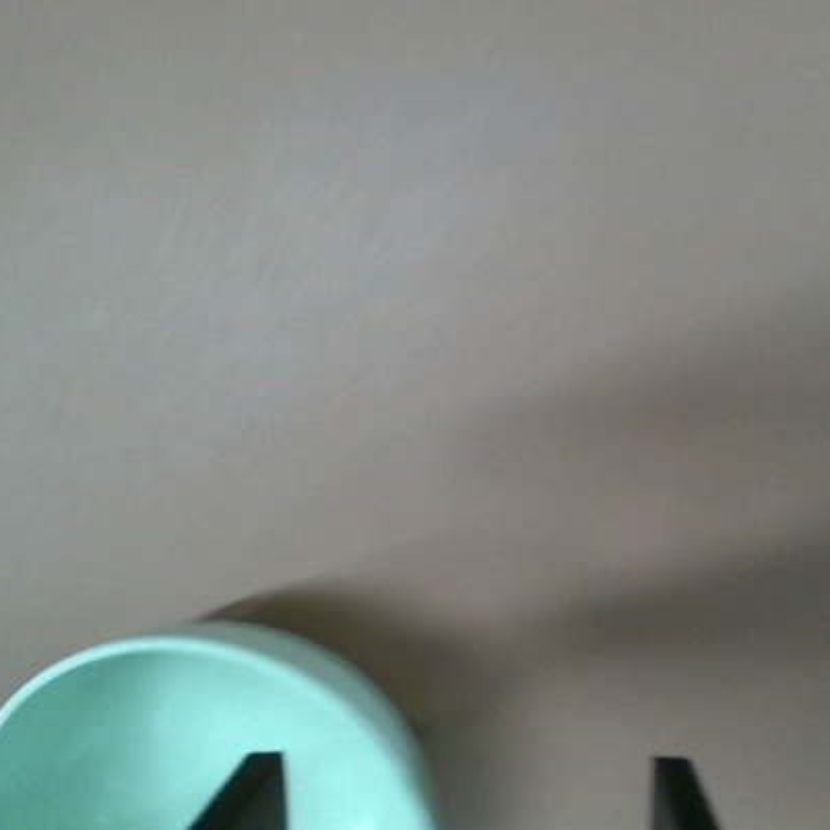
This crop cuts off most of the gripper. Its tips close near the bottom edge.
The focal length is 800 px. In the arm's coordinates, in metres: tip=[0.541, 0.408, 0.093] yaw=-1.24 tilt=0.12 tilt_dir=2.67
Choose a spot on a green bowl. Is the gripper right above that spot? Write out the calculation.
Green bowl: at (112, 767)
Spot straight below the gripper: (515, 628)
Gap right in the picture ≈ -0.126 m
Gap up in the picture ≈ -0.040 m
Picture right, in the arm's axes = (cos(yaw), sin(yaw)) = (cos(-1.24), sin(-1.24)) = (0.325, -0.946)
Picture up, in the arm's axes = (-sin(yaw), cos(yaw)) = (0.946, 0.325)
Move = gap right × picture right + gap up × picture up = -0.126 × (0.325, -0.946) + (-0.040) × (0.946, 0.325) = (-0.079, 0.106) m
New position = tip + move = (0.541, 0.408) + (-0.079, 0.106) = (0.462, 0.514) m
Length of the move = √((-0.079)² + 0.106²) = 0.132 m
Lined up (within 0.02 m)? 0.132 ≥ 0.02, so no
